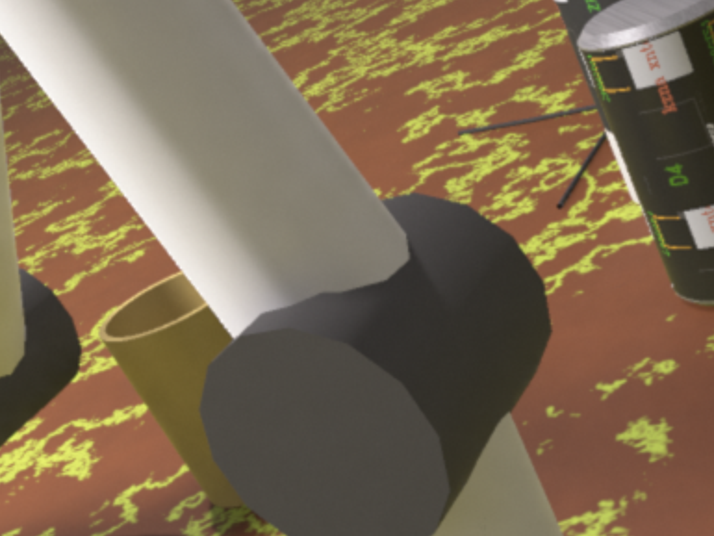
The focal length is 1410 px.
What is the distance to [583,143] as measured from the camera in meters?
0.85

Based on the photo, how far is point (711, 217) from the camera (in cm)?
55.9

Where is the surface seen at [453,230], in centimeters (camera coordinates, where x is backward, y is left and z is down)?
(-35.2, -2.4, -0.9)

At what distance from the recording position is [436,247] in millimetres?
344

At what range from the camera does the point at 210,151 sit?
1.047 ft

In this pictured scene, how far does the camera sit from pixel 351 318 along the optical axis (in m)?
0.32

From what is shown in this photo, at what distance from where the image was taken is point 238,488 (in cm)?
34.6

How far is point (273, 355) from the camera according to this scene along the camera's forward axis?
31.9 cm

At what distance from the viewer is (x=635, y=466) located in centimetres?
49.8

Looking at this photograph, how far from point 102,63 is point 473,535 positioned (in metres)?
0.14

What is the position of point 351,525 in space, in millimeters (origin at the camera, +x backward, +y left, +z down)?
(-335, 1, 61)

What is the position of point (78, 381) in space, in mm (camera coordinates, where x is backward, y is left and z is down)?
(-831, 165, 67)

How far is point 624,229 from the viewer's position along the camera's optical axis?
69.9 cm
